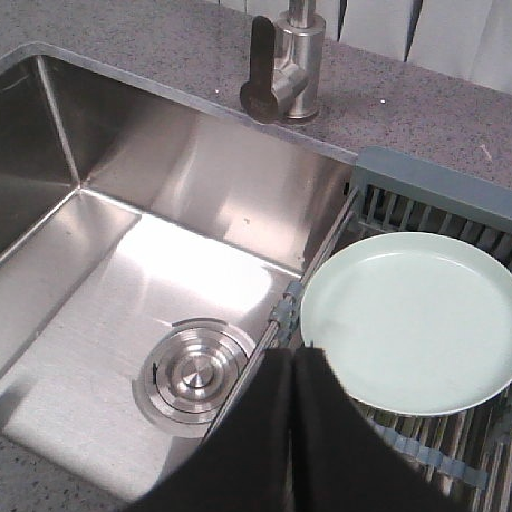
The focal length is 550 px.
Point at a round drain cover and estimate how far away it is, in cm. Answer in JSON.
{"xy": [195, 373], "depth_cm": 58.5}
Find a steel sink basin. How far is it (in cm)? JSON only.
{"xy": [105, 290], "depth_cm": 64.2}
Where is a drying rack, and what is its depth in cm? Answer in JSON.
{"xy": [463, 200], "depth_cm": 48.6}
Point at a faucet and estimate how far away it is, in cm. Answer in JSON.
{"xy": [286, 67], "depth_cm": 49.0}
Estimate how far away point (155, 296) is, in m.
0.641
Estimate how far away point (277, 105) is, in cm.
47.5
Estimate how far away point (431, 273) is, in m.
0.490
